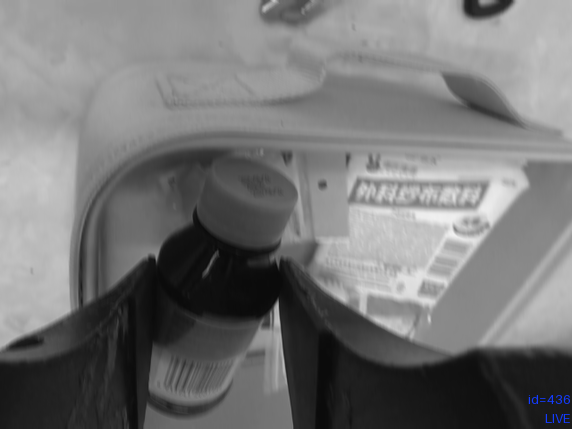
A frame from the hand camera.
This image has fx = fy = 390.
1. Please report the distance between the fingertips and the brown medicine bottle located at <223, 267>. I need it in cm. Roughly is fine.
3 cm
